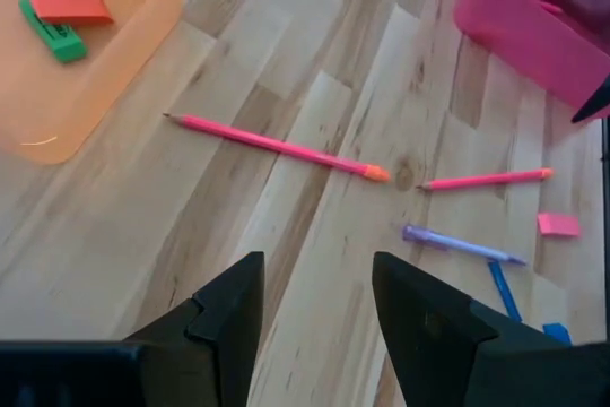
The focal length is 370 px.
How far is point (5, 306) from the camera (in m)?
0.20
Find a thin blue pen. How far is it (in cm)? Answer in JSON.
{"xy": [504, 288], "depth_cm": 32.0}
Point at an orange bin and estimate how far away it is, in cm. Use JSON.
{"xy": [24, 101], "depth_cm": 23.6}
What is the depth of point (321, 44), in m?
0.34
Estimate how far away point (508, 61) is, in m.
0.44
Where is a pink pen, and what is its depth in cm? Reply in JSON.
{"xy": [371, 171], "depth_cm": 30.6}
